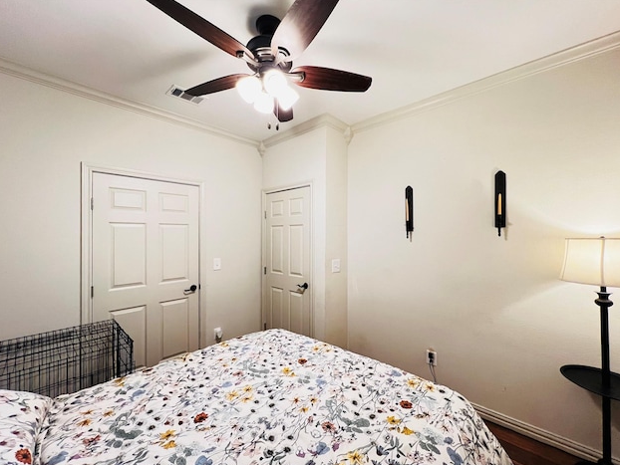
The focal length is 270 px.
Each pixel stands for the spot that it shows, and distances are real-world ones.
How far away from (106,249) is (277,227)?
1.63 meters

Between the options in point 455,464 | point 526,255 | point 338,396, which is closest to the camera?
point 455,464

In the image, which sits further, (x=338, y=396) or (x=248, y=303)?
(x=248, y=303)

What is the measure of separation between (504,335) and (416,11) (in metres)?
2.17

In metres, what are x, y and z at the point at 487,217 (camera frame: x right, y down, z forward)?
(1.35, -0.11, 2.03)

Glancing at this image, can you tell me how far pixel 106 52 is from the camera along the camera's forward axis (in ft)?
5.70

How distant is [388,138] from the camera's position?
8.50 ft

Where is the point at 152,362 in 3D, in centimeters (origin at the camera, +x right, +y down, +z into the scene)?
(-148, 123, 250)

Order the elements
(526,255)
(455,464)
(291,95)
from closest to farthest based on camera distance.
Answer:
(455,464)
(291,95)
(526,255)

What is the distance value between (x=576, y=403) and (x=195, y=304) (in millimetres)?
3106

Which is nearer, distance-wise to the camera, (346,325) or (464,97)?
(464,97)

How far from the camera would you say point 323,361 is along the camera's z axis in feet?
5.17

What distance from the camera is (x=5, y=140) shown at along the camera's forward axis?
6.03 feet

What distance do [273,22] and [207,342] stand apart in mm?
2826

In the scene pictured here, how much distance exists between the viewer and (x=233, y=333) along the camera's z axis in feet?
9.99

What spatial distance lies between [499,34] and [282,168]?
7.01ft

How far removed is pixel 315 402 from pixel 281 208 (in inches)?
87.2

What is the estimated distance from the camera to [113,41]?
5.38 feet

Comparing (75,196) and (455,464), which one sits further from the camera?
(75,196)

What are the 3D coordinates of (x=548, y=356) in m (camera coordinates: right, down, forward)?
(1.60, 0.83, 1.78)

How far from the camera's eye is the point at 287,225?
9.95 ft

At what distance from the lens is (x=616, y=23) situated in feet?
4.91

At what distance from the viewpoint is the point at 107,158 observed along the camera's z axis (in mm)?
2253
